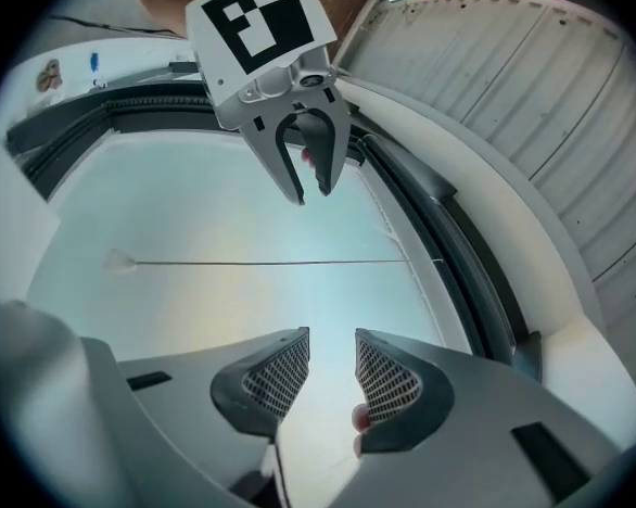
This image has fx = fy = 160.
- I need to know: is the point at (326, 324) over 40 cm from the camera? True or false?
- False
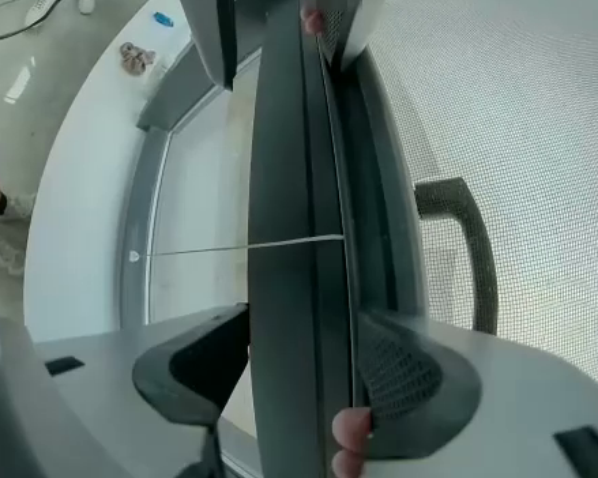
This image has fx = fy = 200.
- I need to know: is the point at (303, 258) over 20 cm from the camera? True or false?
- False
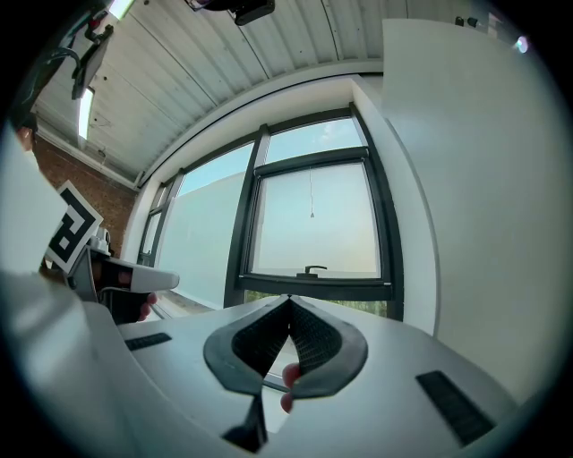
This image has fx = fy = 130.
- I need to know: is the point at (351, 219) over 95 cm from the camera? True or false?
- False
